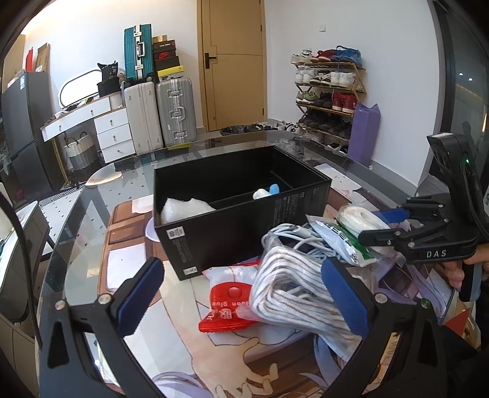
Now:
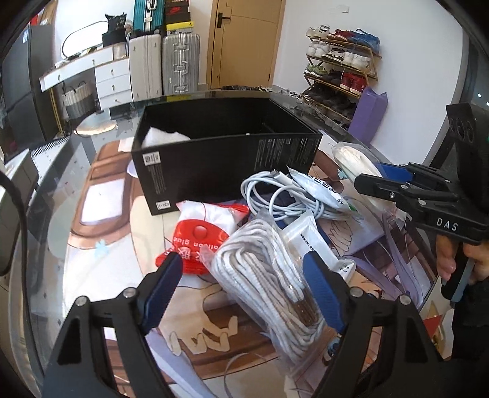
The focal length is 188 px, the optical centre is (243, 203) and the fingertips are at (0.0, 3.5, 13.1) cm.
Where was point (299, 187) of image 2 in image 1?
[317, 237]
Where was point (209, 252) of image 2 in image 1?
[247, 307]
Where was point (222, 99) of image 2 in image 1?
[227, 154]
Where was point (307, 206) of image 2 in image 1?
[326, 253]
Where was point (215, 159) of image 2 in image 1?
[236, 225]
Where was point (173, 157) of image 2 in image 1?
[196, 228]
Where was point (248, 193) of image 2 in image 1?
[270, 245]
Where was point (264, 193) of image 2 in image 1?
[285, 244]
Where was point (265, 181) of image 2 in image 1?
[284, 236]
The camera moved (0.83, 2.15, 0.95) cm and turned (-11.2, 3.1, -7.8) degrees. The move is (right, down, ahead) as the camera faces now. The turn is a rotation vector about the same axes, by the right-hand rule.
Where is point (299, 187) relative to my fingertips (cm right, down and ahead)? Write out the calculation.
Same point in image 1: (317, 237)
Lens distortion: too large to triangulate
Estimated depth ≈ 16.2 cm
Right of the camera ≈ 5.0 cm
Down from the camera ≈ -1.4 cm
From the fingertips = (right, down, depth) - fingertips = (5.0, -1.4, 16.2) - (0.0, 3.5, 13.1) = (5.0, -4.9, 3.1) cm
Would the fingertips close on that exact spot? no
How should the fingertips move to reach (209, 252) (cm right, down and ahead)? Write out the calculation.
Same point in image 1: (247, 307)
Lens distortion: too large to triangulate
Estimated depth ≈ 12.5 cm
Right of the camera ≈ -2.4 cm
Down from the camera ≈ 3.4 cm
From the fingertips = (right, down, depth) - fingertips = (-2.4, 3.4, 12.5) - (0.0, 3.5, 13.1) = (-2.4, -0.1, -0.6) cm
Would the fingertips close on that exact spot? maybe
